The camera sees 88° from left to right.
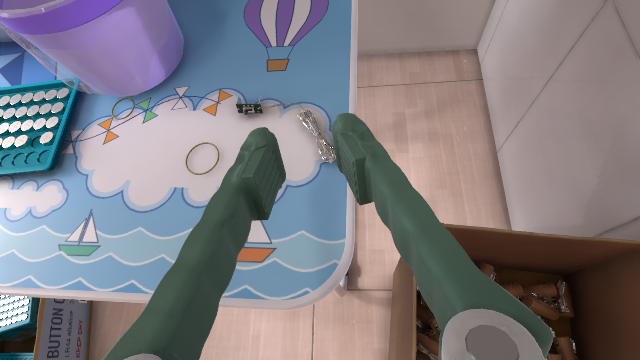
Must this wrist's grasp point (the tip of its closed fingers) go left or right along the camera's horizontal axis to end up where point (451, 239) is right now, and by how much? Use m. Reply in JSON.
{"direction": "right", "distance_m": 0.043}

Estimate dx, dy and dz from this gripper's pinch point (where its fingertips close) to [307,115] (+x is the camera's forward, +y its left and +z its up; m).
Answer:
(0.084, 0.003, 0.034)

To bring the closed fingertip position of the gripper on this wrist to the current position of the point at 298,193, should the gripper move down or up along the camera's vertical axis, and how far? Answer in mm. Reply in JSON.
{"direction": "down", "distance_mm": 26}

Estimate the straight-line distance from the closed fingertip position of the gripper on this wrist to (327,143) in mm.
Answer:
71

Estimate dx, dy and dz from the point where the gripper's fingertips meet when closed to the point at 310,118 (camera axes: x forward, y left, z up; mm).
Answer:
(82, 1, 32)

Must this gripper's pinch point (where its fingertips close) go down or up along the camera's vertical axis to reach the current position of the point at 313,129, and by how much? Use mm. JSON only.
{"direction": "up", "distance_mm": 22}

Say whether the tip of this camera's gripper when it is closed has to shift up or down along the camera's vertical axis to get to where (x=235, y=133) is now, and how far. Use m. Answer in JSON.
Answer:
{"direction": "up", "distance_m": 0.021}

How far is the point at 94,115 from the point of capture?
29.5 cm

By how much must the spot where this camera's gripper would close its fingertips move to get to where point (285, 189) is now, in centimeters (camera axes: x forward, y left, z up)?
(6.4, 1.9, -2.3)

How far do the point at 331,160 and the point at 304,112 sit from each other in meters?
0.050

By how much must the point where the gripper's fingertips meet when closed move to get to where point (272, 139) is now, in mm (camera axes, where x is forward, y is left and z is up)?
(-12, 17, 4)

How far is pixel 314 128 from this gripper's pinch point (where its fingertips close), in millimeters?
80

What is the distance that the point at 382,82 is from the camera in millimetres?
1024

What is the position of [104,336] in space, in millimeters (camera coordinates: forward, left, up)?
(802, 521, -378)

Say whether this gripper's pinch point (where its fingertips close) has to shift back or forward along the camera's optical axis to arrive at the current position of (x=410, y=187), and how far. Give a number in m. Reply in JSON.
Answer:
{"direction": "back", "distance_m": 0.058}

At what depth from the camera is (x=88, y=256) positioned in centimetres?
23.7

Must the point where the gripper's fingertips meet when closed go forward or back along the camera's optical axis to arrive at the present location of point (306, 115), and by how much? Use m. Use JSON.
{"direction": "forward", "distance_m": 0.082}

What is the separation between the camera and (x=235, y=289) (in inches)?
8.43
